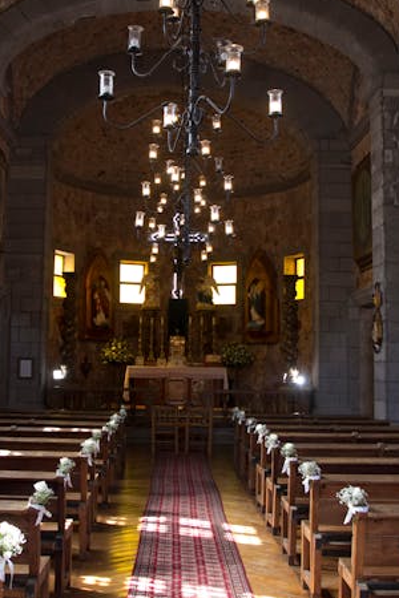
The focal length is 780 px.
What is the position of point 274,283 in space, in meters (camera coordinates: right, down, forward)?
(2.02, -0.42, 21.32)

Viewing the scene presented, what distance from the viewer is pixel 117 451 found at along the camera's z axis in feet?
40.2

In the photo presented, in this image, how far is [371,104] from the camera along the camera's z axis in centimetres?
1371

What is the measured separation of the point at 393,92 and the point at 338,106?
449cm

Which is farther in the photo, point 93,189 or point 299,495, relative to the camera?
point 93,189

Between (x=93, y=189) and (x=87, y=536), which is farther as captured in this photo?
(x=93, y=189)

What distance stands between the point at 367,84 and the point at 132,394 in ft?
30.8

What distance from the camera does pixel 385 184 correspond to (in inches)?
523

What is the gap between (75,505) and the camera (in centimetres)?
740

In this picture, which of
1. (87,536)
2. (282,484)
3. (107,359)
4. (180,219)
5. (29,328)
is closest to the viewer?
(87,536)

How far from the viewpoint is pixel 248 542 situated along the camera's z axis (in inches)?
321

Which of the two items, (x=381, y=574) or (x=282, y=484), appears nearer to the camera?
(x=381, y=574)

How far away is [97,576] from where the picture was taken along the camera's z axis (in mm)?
6828

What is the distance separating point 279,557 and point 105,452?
298 centimetres

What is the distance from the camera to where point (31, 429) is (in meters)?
9.65

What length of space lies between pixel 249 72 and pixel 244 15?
2.53m

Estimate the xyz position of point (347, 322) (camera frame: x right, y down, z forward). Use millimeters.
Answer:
(3247, 505, 17488)

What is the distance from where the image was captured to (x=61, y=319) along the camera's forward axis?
63.9ft

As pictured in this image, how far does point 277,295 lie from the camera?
69.6 ft

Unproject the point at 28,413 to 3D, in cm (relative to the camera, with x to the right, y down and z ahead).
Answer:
(-280, 188, 1276)

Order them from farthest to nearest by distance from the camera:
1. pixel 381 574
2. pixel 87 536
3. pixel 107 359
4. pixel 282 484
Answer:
pixel 107 359 > pixel 282 484 > pixel 87 536 > pixel 381 574

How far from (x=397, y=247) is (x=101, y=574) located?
8102 millimetres

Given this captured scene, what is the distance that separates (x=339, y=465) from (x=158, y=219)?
16733 mm
